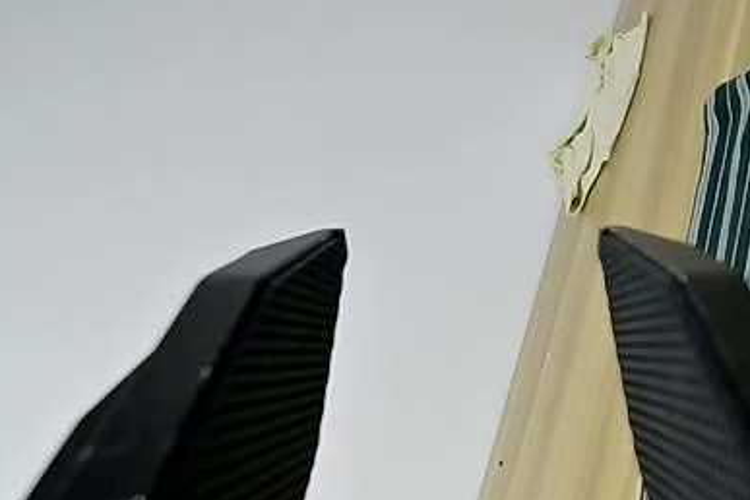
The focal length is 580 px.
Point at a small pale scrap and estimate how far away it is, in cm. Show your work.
Location: (601, 107)
Edge pixels: (564, 205), (626, 32)
Apparent span = sqrt((626 - 564)^2 + (205 - 32)^2) = 184 px
True span: about 21.3 cm
Depth = focal length * true span / apparent span = 580 * 21.3 / 184 = 67.1 cm
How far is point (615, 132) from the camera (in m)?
0.608
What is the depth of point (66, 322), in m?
0.633
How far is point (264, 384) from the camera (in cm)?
6.8
